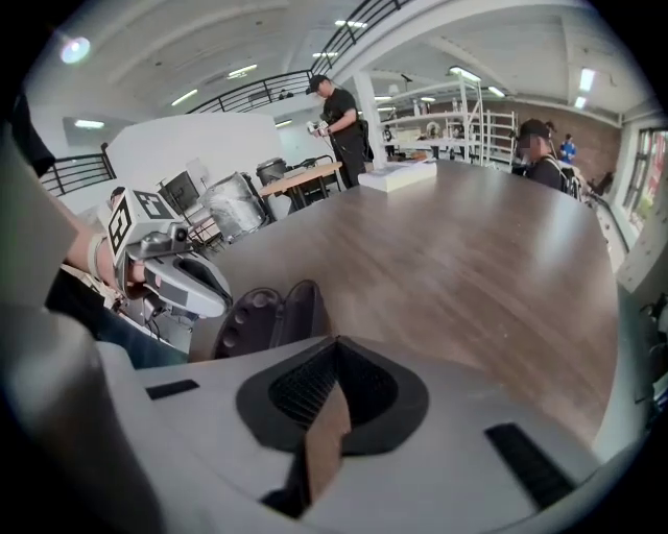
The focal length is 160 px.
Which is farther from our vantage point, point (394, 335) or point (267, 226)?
point (267, 226)

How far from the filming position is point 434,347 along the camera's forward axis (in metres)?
0.147

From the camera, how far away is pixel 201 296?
0.123 meters

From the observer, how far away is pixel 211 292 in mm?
134

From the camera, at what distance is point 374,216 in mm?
389

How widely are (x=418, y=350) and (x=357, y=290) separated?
11.8cm

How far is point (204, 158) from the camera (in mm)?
2362

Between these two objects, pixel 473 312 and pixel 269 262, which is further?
pixel 269 262

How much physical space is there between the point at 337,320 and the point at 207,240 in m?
4.397

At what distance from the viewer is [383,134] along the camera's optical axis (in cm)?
286.5

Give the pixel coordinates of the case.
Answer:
(275, 317)

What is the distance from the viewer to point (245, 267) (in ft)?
1.219

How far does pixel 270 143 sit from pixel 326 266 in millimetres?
4002

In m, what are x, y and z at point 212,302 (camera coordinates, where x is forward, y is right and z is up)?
(0.129, -0.122, -0.041)

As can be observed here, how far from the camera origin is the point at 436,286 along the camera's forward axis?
0.663 feet

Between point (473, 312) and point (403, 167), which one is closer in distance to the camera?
point (473, 312)

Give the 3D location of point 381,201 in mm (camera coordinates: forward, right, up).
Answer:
(443, 134, 179)

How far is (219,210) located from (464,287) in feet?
8.727
